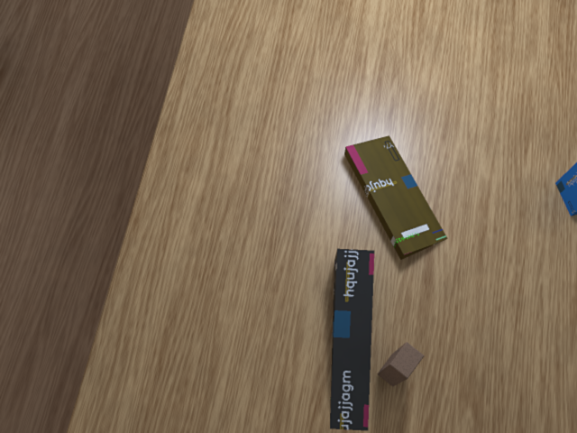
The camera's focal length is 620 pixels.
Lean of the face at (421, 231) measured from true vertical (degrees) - 71 deg
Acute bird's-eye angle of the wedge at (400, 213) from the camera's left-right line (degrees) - 66 deg
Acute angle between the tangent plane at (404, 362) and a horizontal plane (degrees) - 0 deg
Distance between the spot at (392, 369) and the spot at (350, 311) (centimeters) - 9.4 cm
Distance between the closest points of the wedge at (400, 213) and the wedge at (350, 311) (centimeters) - 3.6 cm
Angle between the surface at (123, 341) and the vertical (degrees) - 90 deg
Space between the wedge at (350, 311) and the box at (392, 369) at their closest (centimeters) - 1.0 cm
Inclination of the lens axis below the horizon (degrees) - 70 deg
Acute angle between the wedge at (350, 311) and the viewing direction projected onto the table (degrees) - 3 deg
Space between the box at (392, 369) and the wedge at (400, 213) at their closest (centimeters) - 11.3 cm
